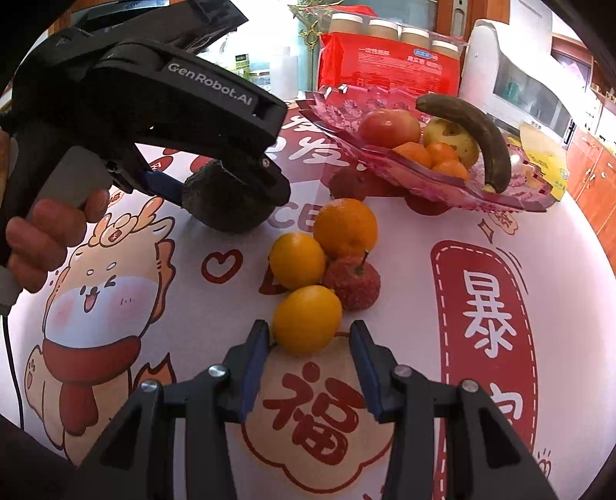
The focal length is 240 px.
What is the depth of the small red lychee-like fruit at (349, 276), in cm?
13.1
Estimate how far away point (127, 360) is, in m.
0.110
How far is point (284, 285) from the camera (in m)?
0.133
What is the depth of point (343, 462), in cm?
8.5
